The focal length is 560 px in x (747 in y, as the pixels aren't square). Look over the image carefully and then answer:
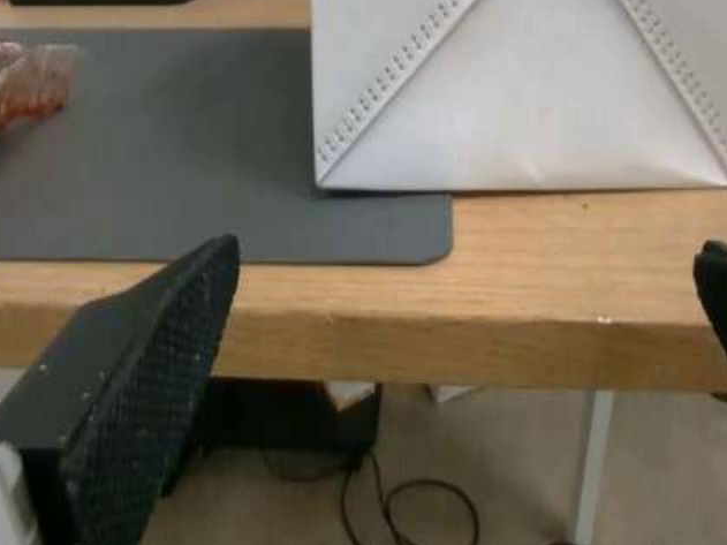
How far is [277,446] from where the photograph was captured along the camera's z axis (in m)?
1.222

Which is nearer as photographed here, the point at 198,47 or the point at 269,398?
the point at 198,47

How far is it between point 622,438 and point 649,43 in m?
1.153

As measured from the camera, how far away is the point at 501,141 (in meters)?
0.230

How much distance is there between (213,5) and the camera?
2.262ft

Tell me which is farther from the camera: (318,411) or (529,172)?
(318,411)

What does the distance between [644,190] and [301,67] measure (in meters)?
0.271

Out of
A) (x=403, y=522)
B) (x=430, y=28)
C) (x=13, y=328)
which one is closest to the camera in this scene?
(x=13, y=328)

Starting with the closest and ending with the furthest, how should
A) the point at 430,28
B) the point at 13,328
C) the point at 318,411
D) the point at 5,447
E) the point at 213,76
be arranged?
the point at 5,447
the point at 13,328
the point at 430,28
the point at 213,76
the point at 318,411

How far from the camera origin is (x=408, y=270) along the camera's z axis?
0.638 ft

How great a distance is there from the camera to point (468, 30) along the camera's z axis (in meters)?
0.220

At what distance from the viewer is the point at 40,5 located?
0.729 m

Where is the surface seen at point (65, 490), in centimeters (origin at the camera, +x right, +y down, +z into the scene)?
(-3.6, 2.0, 7.3)

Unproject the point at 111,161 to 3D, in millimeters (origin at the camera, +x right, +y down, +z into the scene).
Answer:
(-123, -41, 285)

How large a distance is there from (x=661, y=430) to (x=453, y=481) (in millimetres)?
500

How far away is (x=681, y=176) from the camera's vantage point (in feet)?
0.765

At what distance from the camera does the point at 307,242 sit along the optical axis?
209mm

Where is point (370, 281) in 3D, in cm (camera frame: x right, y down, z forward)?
(0.3, 0.2, 19.1)

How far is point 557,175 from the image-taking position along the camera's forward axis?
232 millimetres

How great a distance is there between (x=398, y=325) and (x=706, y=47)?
167 mm

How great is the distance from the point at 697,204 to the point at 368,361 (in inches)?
6.01

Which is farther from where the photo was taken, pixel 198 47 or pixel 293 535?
pixel 293 535

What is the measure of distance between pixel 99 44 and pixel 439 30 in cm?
41.4
